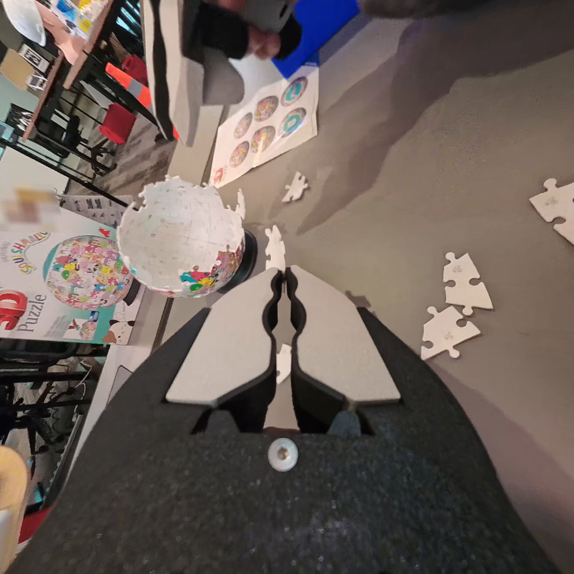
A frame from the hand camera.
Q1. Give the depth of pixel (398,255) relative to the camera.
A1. Pixel (398,255) sits about 20cm away.

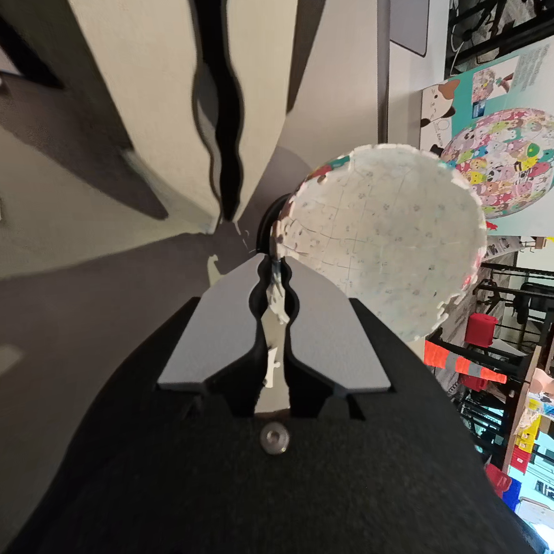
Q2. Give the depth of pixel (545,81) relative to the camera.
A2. Pixel (545,81) sits about 23cm away.

